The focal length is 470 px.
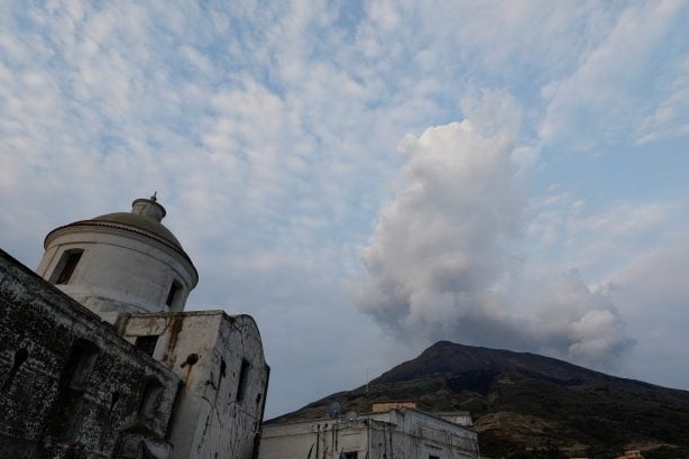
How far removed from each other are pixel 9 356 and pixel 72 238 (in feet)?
37.9

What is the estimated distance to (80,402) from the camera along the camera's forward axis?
11824mm

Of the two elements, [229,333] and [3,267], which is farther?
[229,333]

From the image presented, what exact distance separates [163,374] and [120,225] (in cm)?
821

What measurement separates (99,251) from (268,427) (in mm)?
10295

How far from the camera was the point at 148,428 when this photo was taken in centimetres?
1405

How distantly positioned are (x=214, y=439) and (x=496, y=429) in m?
73.2

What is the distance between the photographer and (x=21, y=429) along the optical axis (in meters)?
10.2

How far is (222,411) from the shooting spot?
1721cm

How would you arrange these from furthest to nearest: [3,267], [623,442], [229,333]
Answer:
1. [623,442]
2. [229,333]
3. [3,267]

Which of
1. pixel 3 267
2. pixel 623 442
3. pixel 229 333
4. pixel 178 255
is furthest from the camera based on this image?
pixel 623 442

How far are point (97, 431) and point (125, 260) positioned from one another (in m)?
9.29

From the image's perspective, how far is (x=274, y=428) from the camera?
19.4 metres

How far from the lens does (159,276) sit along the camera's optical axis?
20817 millimetres

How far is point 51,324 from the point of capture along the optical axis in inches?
446

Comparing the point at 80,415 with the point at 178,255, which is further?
the point at 178,255

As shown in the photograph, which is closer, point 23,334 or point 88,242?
point 23,334

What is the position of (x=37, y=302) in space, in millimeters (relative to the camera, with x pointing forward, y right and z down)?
(11043, -7139, 1718)

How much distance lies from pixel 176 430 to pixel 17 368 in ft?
20.5

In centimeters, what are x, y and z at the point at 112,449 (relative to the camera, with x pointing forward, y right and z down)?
(1269, -631, 602)

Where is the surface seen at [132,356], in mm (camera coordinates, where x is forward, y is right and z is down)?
(13995, -6308, 3809)

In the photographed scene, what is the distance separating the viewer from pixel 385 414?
18.4m

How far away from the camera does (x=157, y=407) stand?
1460 centimetres
